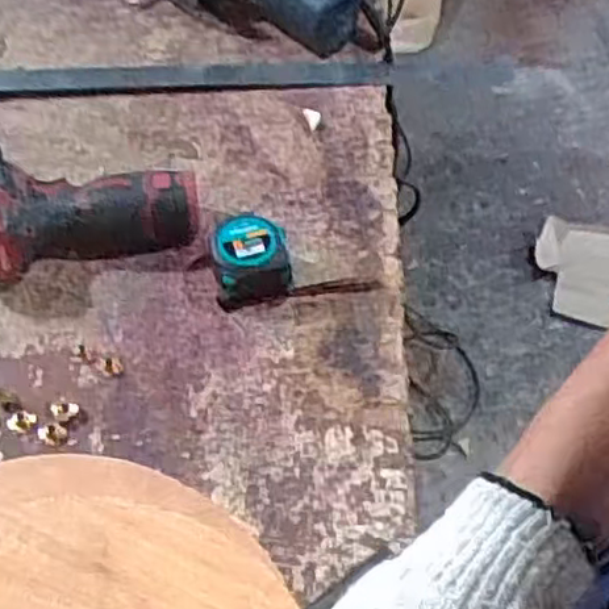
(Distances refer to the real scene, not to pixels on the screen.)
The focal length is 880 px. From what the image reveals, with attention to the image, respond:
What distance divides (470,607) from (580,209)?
4.960 ft

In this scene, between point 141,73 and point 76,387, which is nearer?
point 76,387

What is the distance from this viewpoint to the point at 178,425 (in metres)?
0.645

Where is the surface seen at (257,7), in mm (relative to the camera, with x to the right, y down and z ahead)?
(-47, -290, 880)

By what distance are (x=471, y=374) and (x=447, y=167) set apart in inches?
18.16

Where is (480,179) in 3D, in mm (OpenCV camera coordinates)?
(341, -241, 1736)

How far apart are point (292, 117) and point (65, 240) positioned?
0.786 ft

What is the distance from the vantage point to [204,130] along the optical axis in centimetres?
81.6

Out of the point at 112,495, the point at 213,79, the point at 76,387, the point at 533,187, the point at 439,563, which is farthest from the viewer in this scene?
the point at 533,187

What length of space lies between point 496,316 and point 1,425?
42.01 inches

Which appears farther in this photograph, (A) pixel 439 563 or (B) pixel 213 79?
(B) pixel 213 79

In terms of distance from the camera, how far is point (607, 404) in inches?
11.83

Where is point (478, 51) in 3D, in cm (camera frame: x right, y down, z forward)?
(35.4, -51.5, 184.4)

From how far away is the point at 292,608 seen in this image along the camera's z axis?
1.603 feet

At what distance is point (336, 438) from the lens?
636 mm

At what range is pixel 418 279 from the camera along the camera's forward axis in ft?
5.285

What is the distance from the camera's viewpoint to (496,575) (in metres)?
0.269

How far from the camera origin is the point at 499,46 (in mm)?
1865

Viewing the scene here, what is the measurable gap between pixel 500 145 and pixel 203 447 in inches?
51.19

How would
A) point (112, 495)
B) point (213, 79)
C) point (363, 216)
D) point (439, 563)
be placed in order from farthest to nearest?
1. point (213, 79)
2. point (363, 216)
3. point (112, 495)
4. point (439, 563)

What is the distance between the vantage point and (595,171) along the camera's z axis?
1735mm

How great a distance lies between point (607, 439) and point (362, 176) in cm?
50.8

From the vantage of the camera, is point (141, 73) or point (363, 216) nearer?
point (363, 216)
